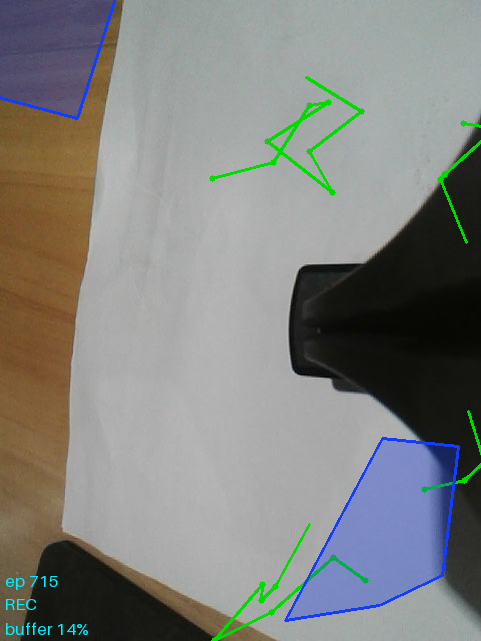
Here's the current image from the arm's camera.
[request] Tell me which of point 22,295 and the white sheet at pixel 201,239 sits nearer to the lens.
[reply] The white sheet at pixel 201,239 is in front.
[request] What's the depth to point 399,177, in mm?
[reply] Looks like 190 mm.
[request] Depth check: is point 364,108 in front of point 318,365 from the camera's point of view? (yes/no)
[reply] No
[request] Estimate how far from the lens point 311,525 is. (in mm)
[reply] It's about 202 mm away.
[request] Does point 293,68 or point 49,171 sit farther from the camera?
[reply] Probably point 49,171.
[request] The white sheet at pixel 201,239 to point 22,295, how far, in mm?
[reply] Around 118 mm.
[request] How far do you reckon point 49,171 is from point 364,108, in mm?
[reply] Straight line: 172 mm.
